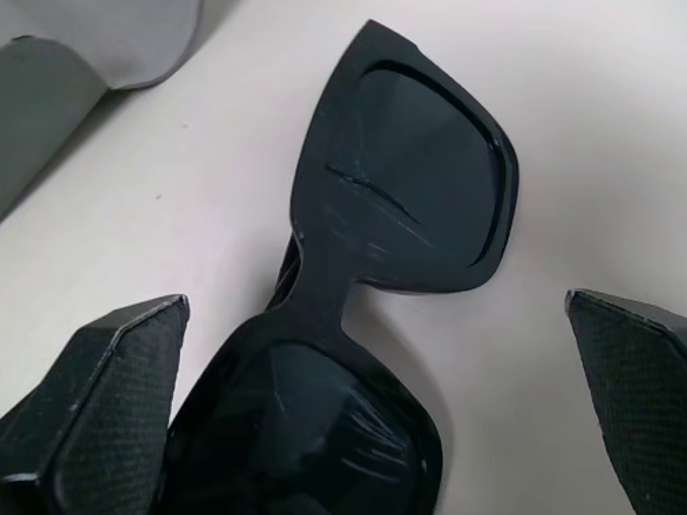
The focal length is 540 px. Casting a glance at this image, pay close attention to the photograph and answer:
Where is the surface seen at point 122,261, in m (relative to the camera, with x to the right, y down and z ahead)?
(-0.053, 0.001, 0.128)

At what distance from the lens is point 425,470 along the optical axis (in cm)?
10.1

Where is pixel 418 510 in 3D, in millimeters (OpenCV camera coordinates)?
(14, 47, 100)

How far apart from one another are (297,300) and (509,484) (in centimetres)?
5.4

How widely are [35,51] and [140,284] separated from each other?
6.1cm

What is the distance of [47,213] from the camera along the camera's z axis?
0.443 ft

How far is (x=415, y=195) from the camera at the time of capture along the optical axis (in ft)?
0.386

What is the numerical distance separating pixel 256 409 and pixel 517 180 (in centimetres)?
8.2

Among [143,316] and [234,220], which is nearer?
[143,316]

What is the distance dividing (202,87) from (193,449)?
98mm

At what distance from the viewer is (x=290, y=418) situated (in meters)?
0.095

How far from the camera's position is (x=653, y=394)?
7.6 centimetres

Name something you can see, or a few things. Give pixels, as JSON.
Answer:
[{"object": "glasses", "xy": [362, 353]}]

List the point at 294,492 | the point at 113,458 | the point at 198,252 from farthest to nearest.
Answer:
the point at 198,252 > the point at 294,492 > the point at 113,458

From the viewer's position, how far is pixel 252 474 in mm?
90

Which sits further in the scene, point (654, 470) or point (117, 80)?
point (117, 80)

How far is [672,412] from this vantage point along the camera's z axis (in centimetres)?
7.1

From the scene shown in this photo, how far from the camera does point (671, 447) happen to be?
0.072 m
